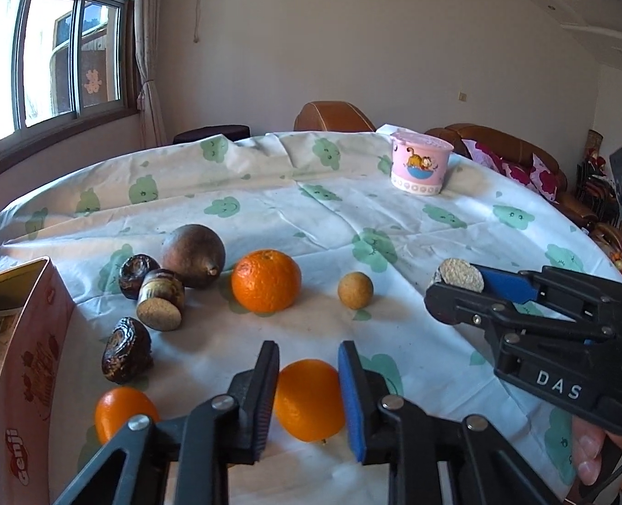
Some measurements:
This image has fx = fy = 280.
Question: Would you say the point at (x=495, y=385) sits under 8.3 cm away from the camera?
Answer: no

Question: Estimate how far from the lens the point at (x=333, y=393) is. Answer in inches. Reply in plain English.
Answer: The camera sees the point at (x=333, y=393) at a depth of 4.2 in.

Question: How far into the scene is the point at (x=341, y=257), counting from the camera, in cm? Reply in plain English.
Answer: The camera sees the point at (x=341, y=257) at a depth of 24.3 cm.

